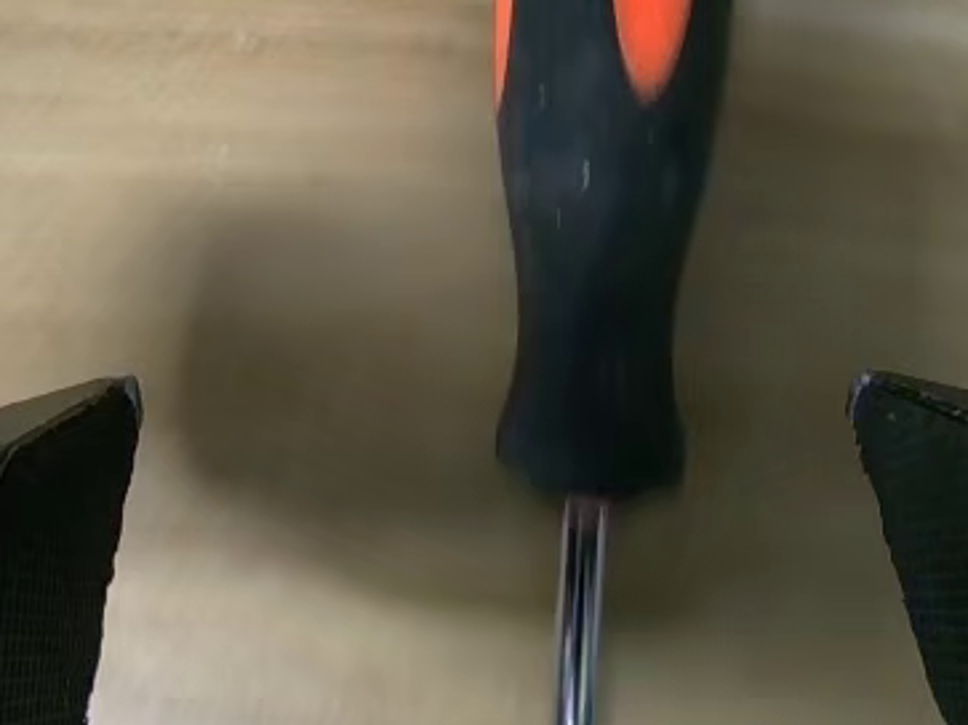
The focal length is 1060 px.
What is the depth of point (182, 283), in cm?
11.7
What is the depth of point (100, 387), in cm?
9.4
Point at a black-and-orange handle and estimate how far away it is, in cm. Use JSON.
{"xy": [609, 73], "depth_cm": 10.5}
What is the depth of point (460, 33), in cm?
12.2
